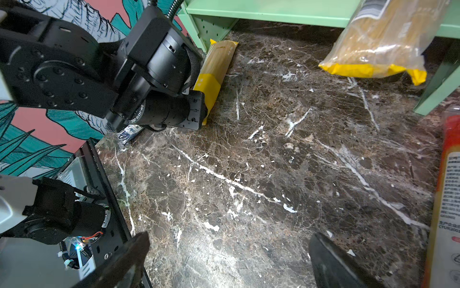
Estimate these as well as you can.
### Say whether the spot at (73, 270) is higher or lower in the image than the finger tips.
Lower

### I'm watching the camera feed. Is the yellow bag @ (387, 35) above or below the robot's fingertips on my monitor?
Above

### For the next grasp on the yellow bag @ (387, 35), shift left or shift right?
Right

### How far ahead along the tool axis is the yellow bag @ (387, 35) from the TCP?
0.097 m

